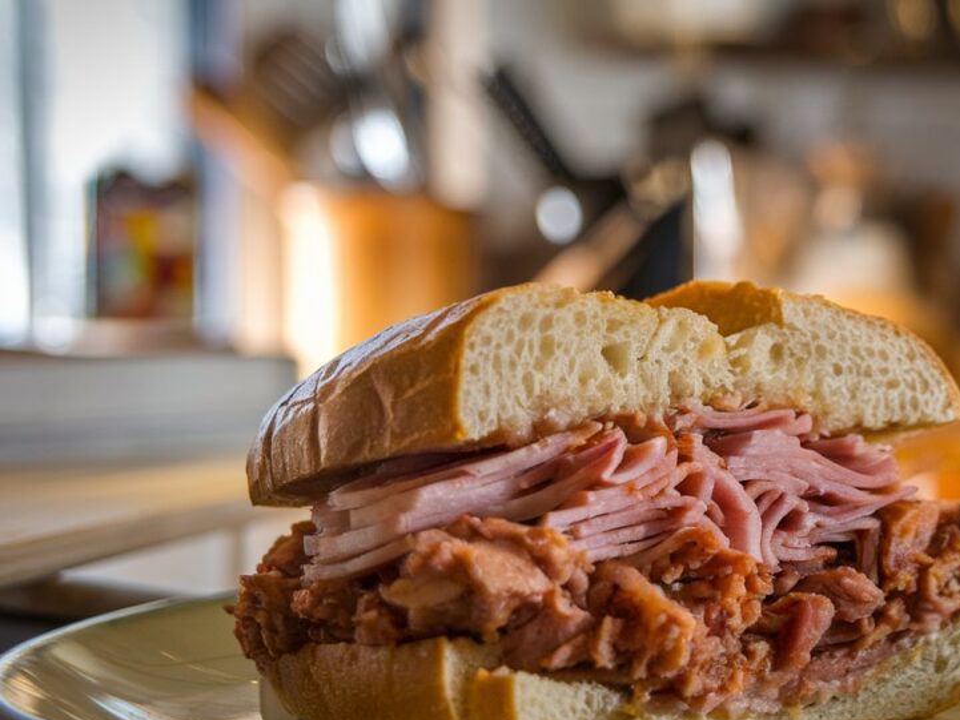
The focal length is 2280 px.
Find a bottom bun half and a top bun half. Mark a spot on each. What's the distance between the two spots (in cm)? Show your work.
Bottom bun half: at (583, 714), depth ≈ 41.9 cm
Top bun half: at (590, 375), depth ≈ 43.4 cm
Gap in the image plane ≈ 6.3 cm
Depth gap = 43.4 − 41.9 = 1.5 cm
Total distance = √(gap in the image plane² + depth gap²) = √(6.3² + 1.5²) = 6.5 cm
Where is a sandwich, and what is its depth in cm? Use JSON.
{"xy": [613, 533], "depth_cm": 43.1}
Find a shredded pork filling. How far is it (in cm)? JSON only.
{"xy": [637, 559], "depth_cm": 43.4}
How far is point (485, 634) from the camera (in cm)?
41.0
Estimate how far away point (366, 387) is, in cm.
43.0
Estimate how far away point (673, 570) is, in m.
0.433
